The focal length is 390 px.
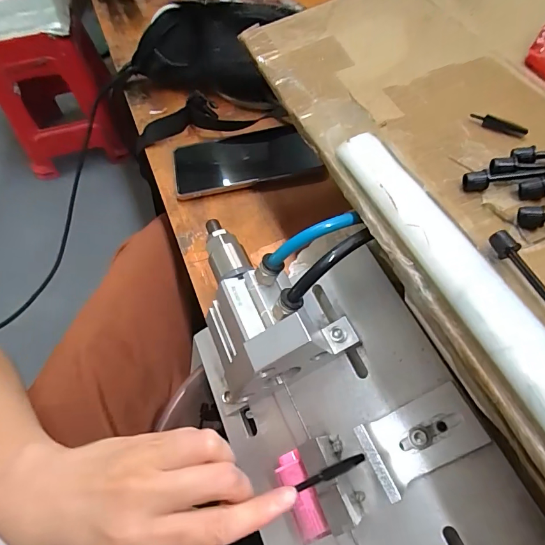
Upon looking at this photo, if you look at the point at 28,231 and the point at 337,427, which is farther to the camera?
the point at 28,231

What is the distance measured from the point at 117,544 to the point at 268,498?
0.246 ft

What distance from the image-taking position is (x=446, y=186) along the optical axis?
22.0cm

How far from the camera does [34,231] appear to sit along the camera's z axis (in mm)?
1925

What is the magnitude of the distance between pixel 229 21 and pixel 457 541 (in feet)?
1.726

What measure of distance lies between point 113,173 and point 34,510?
1548mm

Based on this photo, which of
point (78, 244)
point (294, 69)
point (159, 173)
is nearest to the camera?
point (294, 69)

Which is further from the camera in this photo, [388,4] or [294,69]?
[388,4]

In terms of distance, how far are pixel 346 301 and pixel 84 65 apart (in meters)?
1.418

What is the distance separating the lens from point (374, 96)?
0.886 feet

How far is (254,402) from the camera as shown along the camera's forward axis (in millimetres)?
282

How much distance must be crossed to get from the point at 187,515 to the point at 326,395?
0.114 meters

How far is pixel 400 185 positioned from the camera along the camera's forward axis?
0.211 metres

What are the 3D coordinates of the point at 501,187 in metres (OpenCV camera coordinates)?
(0.129, -0.048, 0.217)

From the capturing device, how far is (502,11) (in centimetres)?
30.0

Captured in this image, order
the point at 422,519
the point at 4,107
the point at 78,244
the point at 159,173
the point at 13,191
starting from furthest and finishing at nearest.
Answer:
the point at 13,191 → the point at 78,244 → the point at 4,107 → the point at 159,173 → the point at 422,519

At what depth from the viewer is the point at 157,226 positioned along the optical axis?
50.0 cm

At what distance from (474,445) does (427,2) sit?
0.339 meters

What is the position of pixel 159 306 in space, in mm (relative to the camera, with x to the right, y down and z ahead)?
(-137, 40, 465)

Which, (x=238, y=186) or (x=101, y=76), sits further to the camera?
(x=101, y=76)

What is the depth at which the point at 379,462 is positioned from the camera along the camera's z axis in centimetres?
18.8

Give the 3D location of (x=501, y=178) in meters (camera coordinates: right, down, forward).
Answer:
(0.127, -0.052, 0.213)

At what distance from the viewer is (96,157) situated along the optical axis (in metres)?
1.521
